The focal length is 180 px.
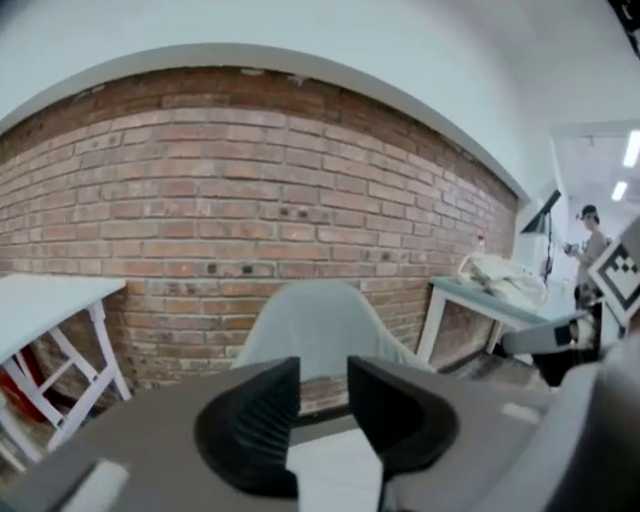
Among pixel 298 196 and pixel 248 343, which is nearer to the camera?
pixel 248 343

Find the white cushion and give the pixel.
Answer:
(339, 485)

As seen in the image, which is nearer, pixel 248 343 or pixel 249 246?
pixel 248 343

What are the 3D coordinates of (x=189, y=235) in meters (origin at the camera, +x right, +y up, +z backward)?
(-0.389, 0.067, -0.478)

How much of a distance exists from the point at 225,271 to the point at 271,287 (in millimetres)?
154

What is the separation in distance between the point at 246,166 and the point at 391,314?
79.5 centimetres

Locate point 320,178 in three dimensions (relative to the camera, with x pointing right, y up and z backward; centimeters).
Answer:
(0.0, 25.5, -58.0)

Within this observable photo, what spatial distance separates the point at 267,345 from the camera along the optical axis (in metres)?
0.372

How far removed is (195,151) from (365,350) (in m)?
0.755

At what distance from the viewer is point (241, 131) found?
483 millimetres

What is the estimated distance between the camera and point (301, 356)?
0.420 metres

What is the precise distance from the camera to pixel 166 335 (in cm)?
47.7

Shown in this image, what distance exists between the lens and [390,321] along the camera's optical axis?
759mm

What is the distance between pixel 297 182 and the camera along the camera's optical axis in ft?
1.834

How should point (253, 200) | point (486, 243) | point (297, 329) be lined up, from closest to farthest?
point (297, 329) → point (253, 200) → point (486, 243)

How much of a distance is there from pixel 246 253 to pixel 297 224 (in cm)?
18.3

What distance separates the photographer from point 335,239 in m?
0.625

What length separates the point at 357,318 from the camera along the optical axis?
0.456 metres
